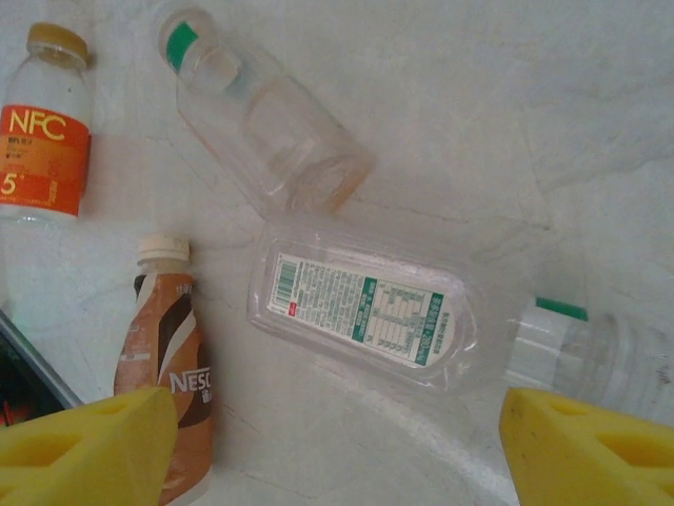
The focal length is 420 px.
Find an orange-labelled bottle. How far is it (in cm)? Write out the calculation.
Pixel: (164, 353)
Opposite edges: (116, 371), (210, 368)
Size in pixels = √((210 - 116)² + (371 - 368)²) = 94 px
True size ≈ 5.4 cm
Depth = focal length · true size / size in pixels = 420 · 5.4 / 94 = 24.1 cm
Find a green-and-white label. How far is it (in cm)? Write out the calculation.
Pixel: (401, 320)
Opposite edges: (273, 288), (453, 336)
Size in pixels = √((453 - 273)² + (336 - 288)²) = 186 px
True size ≈ 7.6 cm
Depth = focal length · true size / size in pixels = 420 · 7.6 / 186 = 17.2 cm
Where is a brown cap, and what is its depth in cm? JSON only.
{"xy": [50, 34], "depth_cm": 32.1}
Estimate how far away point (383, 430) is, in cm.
22.3
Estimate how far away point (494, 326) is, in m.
0.156
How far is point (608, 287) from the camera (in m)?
0.178
